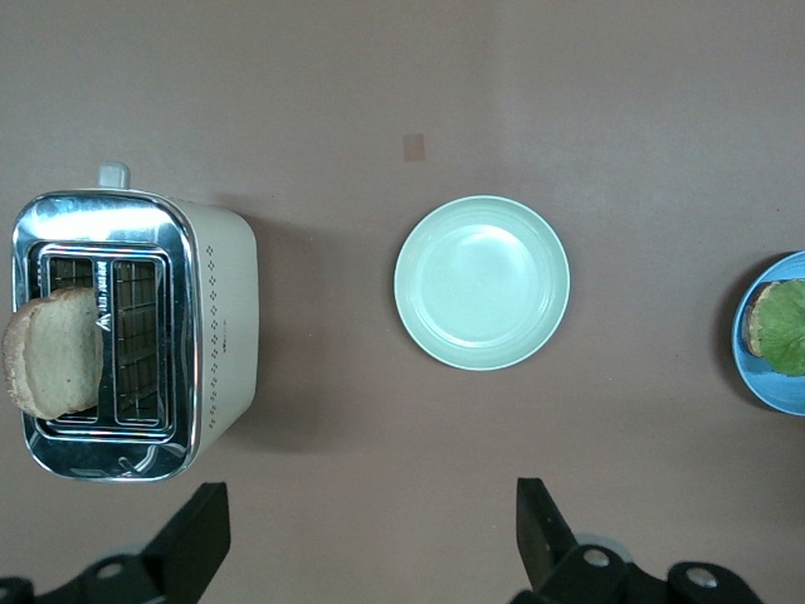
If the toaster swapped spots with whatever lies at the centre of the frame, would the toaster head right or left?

Right

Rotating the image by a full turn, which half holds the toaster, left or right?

Left

